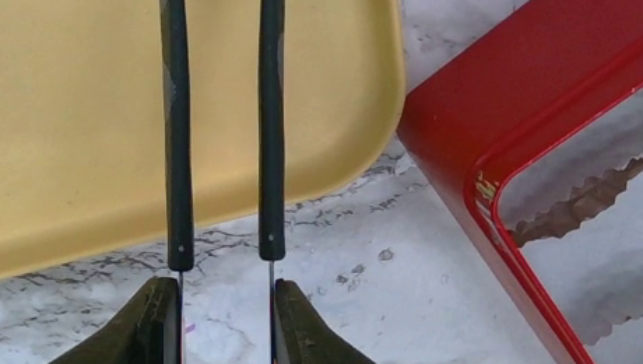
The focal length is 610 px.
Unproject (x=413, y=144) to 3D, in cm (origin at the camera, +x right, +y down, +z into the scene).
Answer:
(2.9, -1.2, 20.5)

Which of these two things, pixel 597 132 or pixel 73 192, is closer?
pixel 73 192

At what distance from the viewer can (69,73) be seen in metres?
0.178

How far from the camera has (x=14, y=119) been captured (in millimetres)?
179

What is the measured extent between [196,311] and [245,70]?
0.311 ft

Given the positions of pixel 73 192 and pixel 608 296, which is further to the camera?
pixel 608 296

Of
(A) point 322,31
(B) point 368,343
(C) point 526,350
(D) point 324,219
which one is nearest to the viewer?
(A) point 322,31

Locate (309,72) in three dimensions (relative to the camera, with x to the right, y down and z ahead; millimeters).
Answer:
(-4, -35, 195)

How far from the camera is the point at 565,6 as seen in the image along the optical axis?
0.193m

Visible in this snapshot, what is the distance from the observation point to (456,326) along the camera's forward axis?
0.260 m

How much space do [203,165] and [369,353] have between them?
112 millimetres

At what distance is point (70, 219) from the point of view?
196mm

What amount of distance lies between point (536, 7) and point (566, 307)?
12.5 cm

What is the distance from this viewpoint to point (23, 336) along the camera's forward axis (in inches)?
8.40

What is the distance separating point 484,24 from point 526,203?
0.065 metres

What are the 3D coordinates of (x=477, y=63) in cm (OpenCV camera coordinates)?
(4.8, -3.7, 19.9)

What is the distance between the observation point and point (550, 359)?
281 mm

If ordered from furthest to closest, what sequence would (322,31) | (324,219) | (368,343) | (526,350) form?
(526,350) → (368,343) → (324,219) → (322,31)

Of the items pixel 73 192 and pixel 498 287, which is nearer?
pixel 73 192

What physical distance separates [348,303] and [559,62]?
0.118 meters

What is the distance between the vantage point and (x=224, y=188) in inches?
8.04

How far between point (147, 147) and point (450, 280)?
0.132 metres

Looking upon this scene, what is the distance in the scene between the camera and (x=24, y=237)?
195 mm
